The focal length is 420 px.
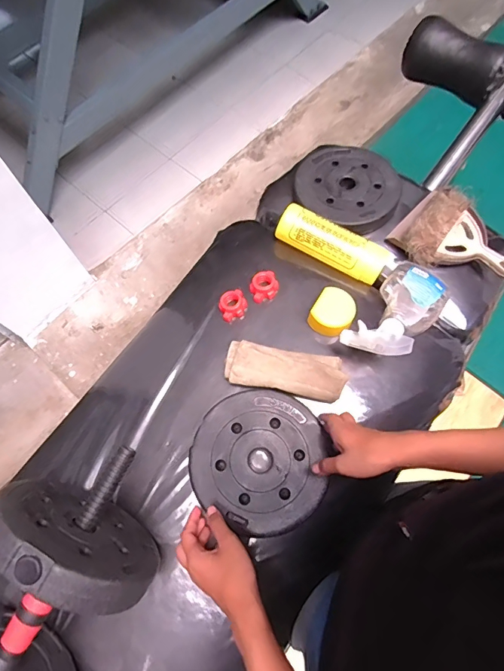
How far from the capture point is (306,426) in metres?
0.550

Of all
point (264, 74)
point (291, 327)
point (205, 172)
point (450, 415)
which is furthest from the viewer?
point (264, 74)

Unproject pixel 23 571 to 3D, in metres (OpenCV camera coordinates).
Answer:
(-0.209, 0.216, 0.384)

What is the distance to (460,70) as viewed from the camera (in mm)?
950

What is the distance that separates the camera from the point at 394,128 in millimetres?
1562

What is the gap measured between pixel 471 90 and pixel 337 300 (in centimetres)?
72.4

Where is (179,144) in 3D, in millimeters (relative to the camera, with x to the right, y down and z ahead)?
(-333, -878, 1953)

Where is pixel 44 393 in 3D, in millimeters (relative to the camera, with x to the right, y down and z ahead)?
(-624, 175, 1266)

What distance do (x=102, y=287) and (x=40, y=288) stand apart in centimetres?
19.5

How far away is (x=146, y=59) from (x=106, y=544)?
2361mm

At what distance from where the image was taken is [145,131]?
6.540 feet

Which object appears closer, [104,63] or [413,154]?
[413,154]

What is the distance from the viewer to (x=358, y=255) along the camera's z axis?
2.151ft

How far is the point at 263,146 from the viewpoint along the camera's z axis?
1.569m

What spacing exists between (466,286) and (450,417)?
2.083ft

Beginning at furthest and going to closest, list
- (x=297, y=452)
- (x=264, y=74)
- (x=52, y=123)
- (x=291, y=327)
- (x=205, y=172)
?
(x=264, y=74), (x=205, y=172), (x=52, y=123), (x=291, y=327), (x=297, y=452)

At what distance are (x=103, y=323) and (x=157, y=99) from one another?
132.3 cm

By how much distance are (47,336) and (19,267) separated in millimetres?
250

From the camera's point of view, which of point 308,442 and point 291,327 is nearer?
point 308,442

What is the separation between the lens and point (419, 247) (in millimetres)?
655

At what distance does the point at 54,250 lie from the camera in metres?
1.145

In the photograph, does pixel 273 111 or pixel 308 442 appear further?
pixel 273 111

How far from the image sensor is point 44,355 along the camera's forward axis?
1.248 metres
